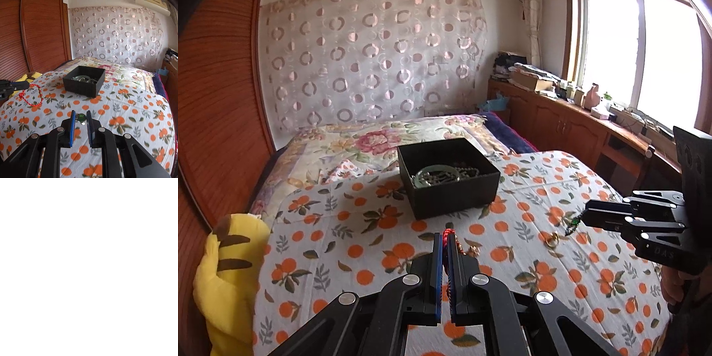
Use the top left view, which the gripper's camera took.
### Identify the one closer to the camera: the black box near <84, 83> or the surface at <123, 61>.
The black box near <84, 83> is the nearer one.

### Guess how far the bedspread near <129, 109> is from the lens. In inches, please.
Around 9.3 inches.

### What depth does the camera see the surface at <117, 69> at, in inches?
It's 44.4 inches away.

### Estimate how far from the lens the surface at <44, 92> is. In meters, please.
0.313 meters.

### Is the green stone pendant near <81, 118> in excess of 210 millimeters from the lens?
No

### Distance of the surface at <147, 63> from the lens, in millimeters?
It's about 1607 millimeters away.

